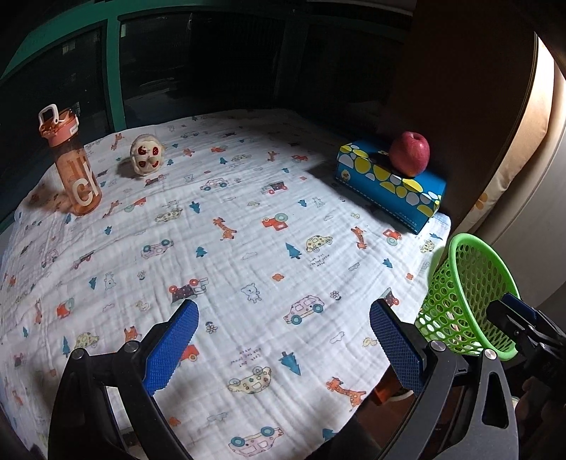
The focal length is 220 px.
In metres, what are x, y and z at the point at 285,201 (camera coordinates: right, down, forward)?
(0.006, -0.072, 0.392)

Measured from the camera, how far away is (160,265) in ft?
0.886

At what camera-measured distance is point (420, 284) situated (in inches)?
11.43

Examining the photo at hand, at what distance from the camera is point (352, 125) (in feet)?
2.110

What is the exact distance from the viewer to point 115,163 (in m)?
0.420

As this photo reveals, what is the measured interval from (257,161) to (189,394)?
45.9 cm

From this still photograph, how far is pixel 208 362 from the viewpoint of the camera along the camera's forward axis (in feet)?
0.661

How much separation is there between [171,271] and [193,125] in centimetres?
51.3

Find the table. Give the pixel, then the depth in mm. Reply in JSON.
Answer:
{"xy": [248, 254], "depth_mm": 305}

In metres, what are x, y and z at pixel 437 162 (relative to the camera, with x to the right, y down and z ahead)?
(0.363, -0.182, 0.389)

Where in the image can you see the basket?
[471,283]

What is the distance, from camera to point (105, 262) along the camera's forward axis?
25.1 cm

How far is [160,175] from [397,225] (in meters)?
0.497

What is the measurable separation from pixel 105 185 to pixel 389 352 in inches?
22.10

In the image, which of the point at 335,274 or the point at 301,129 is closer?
the point at 335,274

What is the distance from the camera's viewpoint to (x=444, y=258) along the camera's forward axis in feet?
1.241

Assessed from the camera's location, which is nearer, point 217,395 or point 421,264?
point 217,395

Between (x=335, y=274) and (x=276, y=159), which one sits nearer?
(x=335, y=274)

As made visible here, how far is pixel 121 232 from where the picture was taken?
294 mm
